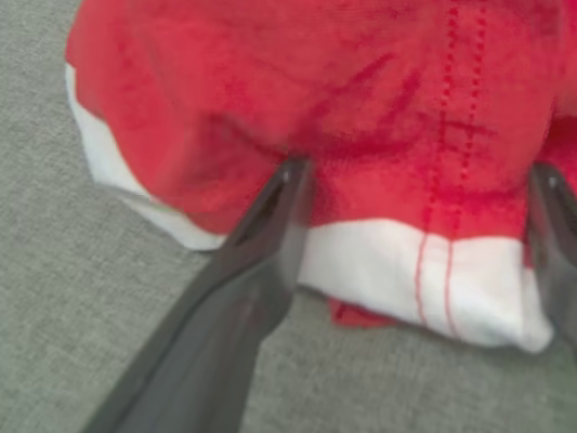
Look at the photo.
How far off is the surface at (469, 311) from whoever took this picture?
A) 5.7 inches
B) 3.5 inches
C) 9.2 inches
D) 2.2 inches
B
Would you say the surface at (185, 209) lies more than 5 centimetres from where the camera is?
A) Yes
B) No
A
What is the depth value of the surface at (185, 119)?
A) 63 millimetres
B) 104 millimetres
B
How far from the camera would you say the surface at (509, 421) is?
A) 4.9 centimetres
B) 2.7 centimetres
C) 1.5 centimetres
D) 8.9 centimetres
D
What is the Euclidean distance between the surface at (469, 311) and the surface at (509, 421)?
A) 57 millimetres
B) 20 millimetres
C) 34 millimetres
B
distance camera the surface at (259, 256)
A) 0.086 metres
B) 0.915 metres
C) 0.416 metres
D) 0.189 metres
A
